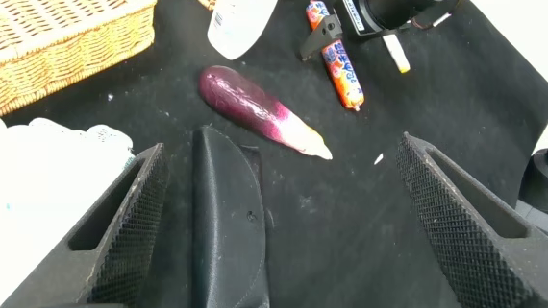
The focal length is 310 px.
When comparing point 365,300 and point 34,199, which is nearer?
point 34,199

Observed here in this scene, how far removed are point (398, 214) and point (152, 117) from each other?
0.303 metres

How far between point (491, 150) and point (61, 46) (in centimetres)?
57.5

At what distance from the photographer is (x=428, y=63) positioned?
0.523 metres

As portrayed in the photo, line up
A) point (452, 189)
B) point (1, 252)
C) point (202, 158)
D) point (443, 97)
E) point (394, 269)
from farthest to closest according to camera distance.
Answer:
point (443, 97) → point (394, 269) → point (202, 158) → point (1, 252) → point (452, 189)

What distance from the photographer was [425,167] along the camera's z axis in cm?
10.2

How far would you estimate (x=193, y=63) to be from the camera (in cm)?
35.3

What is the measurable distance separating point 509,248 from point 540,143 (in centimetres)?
62.1

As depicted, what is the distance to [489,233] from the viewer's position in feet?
0.253

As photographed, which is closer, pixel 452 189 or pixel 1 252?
pixel 452 189

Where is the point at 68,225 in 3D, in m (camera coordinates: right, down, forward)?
(-0.124, 0.043, 0.178)

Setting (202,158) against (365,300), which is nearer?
(202,158)

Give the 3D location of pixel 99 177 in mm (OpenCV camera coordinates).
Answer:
(-115, 15, 198)

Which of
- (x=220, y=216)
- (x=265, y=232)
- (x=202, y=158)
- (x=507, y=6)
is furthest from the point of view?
(x=507, y=6)

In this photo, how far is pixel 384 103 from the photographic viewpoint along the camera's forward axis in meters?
0.448

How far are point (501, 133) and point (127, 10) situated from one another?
0.566 m

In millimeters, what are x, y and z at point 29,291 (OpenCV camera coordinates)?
(-53, 30, 63)

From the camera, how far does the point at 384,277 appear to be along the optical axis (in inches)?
13.38

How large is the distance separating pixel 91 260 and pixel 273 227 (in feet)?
0.829

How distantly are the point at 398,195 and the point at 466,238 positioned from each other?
1.076 ft

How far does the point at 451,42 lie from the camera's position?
0.572 m

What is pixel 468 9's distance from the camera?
64.4 centimetres

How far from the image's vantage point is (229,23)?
0.330 metres
